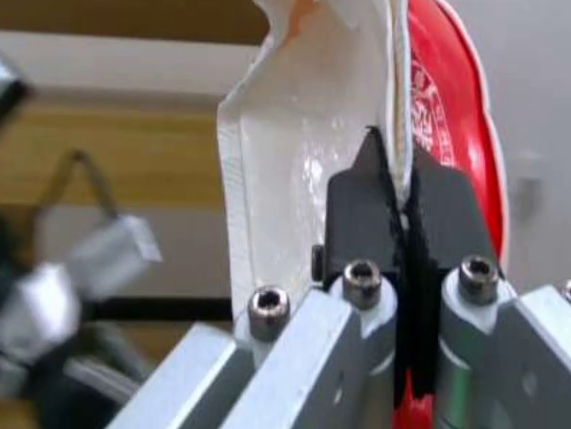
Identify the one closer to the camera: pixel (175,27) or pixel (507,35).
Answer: Pixel (175,27)
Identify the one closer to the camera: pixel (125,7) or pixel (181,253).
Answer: Pixel (125,7)
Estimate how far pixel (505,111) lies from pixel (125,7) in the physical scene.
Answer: ~3.3 feet
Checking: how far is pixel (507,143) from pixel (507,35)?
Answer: ~0.8 feet
